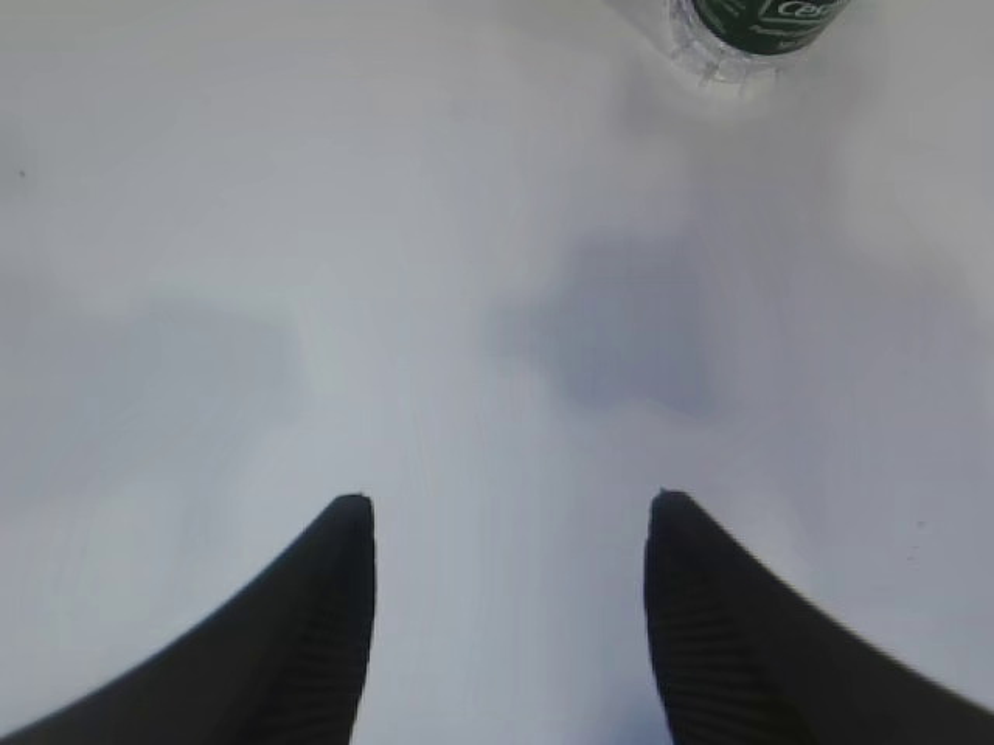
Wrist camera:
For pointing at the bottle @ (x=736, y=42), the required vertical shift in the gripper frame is up.
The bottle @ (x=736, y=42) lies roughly 9 in from the fingertips.
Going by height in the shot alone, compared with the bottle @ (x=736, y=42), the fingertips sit lower.
